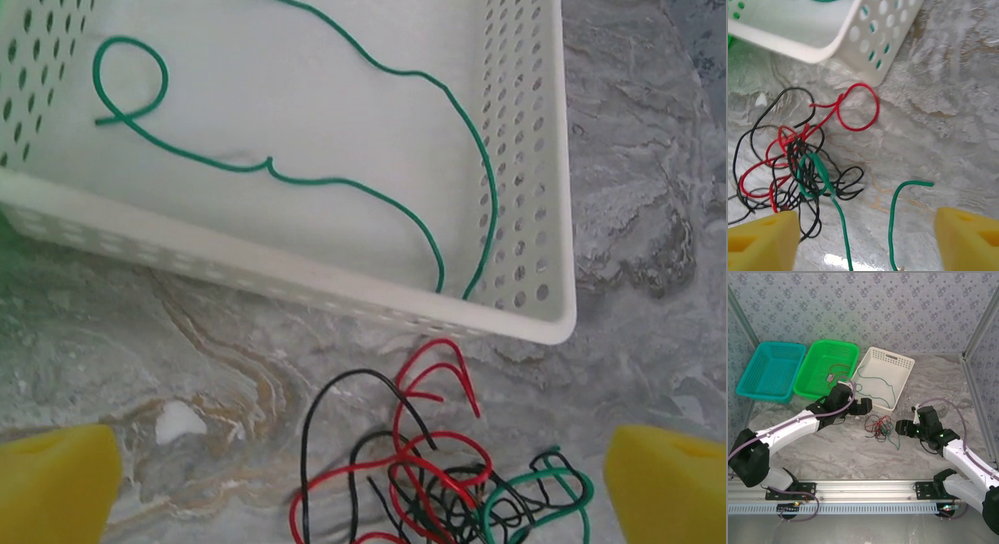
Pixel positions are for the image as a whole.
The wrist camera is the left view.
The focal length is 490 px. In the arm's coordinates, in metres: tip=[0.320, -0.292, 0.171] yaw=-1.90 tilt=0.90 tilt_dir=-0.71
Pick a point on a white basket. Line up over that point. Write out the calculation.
White basket: pixel (286, 281)
Spot straight below the gripper: (217, 456)
Offset right in the image ≈ 0.004 m
Offset up in the image ≈ 0.059 m
Image right, in the arm's axes = (cos(yaw), sin(yaw)) = (cos(-1.90), sin(-1.90)) = (-0.323, -0.946)
Image up, in the arm's axes = (-sin(yaw), cos(yaw)) = (0.946, -0.323)
Move = offset right × image right + offset up × image up = 0.004 × (-0.323, -0.946) + 0.059 × (0.946, -0.323) = (0.055, -0.023) m
Goal = tip + move = (0.320, -0.292) + (0.055, -0.023) = (0.375, -0.315) m
Length of the move = √(0.055² + (-0.023)²) = 0.060 m
Lined up to begin with (within 0.02 m)? 0.060 ≥ 0.02, so no
